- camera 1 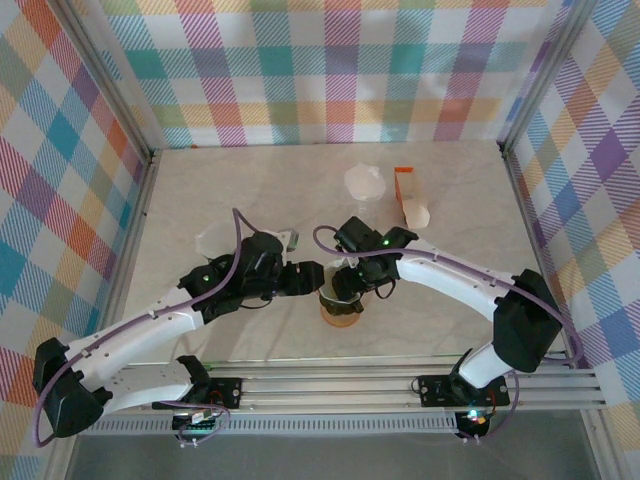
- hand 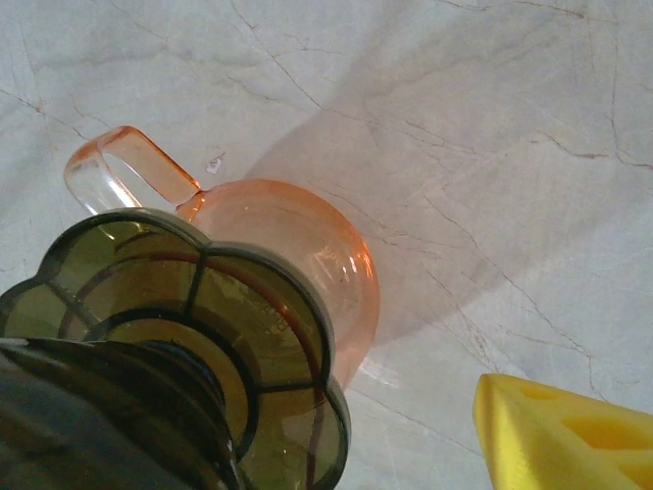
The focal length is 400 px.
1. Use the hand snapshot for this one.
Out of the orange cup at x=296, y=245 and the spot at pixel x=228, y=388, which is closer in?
the spot at pixel x=228, y=388
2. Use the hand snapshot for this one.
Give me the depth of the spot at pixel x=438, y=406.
roughly 19.3 cm
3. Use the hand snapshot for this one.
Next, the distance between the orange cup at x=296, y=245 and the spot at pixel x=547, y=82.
roughly 12.3 cm
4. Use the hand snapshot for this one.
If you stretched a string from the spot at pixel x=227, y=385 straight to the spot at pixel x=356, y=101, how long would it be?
roughly 12.5 cm
